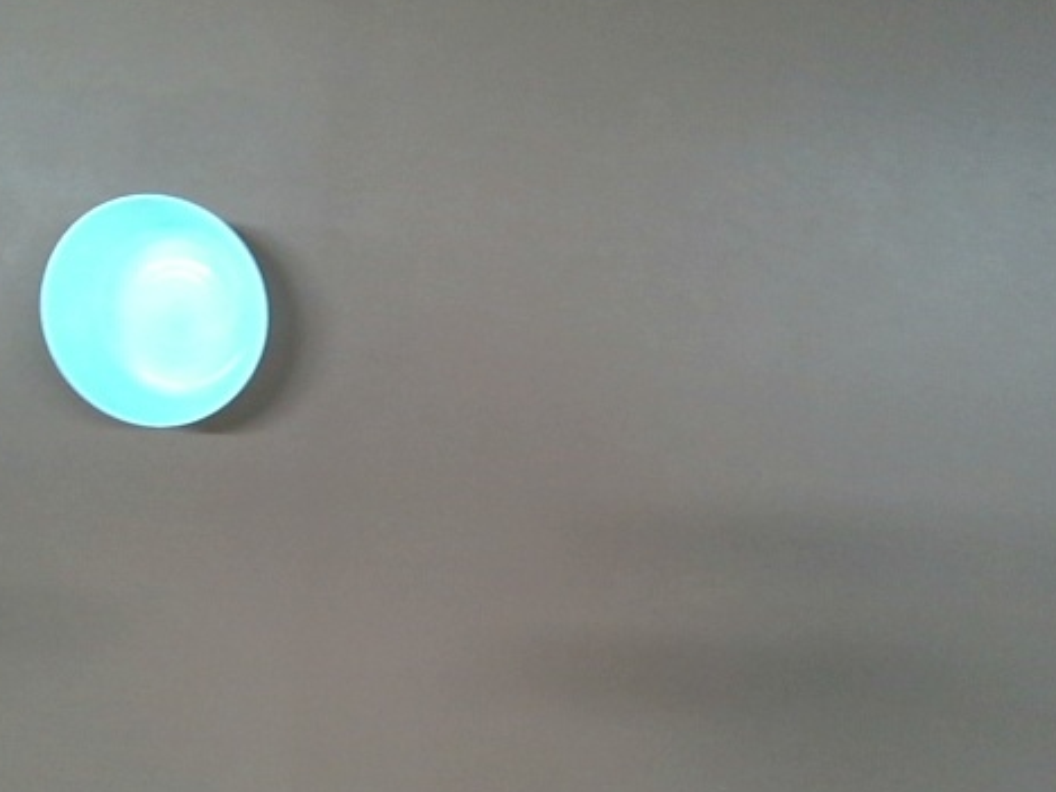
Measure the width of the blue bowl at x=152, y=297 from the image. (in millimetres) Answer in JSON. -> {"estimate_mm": 118}
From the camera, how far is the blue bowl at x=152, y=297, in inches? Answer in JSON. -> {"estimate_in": 19.3}
